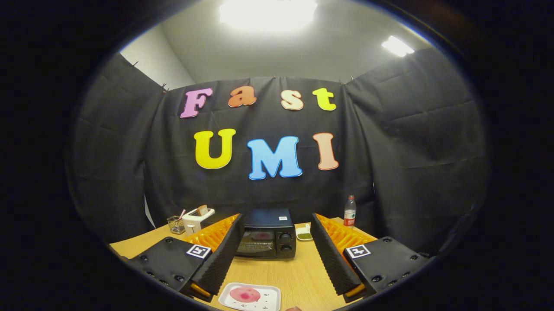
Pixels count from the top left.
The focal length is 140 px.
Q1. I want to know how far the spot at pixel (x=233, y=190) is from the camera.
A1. 83.5 centimetres from the camera.

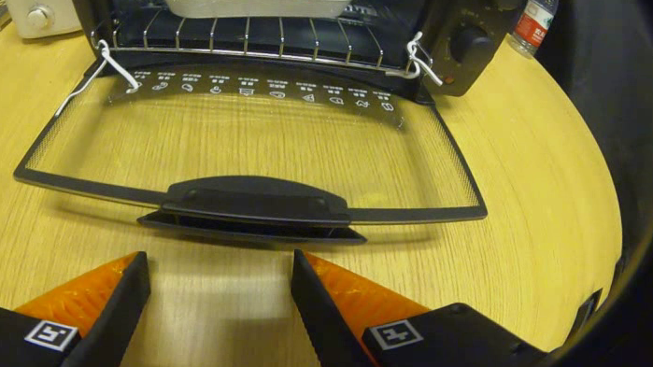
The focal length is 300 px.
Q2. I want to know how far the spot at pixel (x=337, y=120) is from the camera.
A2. 20.3 centimetres from the camera.

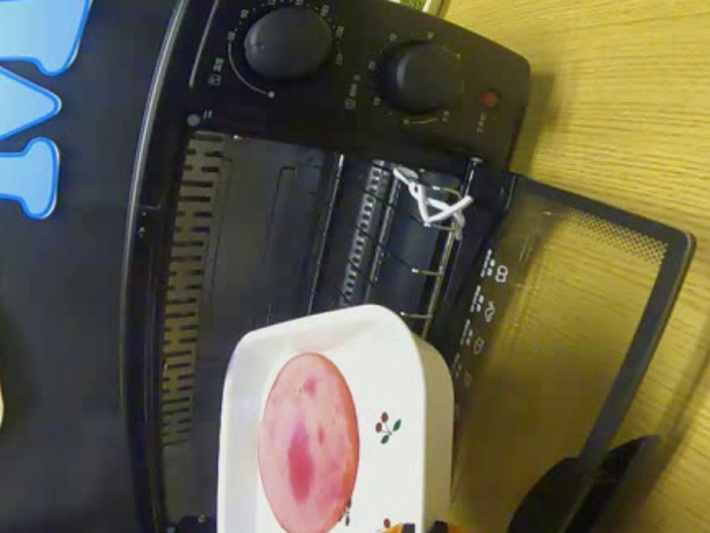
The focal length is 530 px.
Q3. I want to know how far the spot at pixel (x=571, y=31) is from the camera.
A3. 24.4 centimetres from the camera.

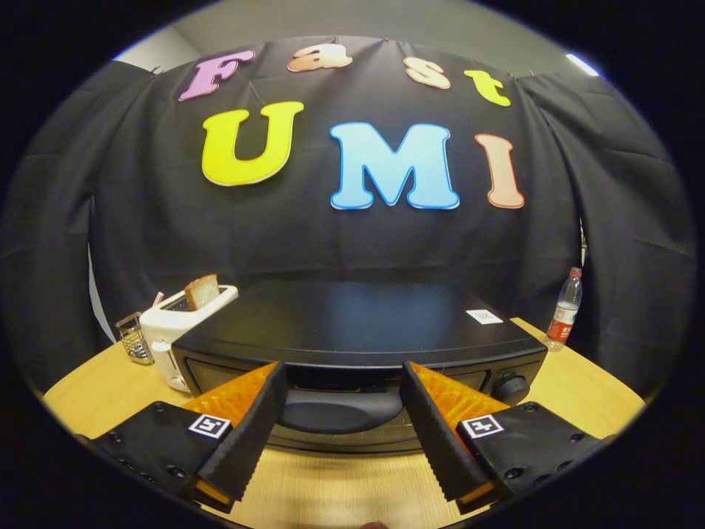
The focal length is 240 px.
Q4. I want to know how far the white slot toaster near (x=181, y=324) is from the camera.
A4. 22.8 centimetres from the camera.

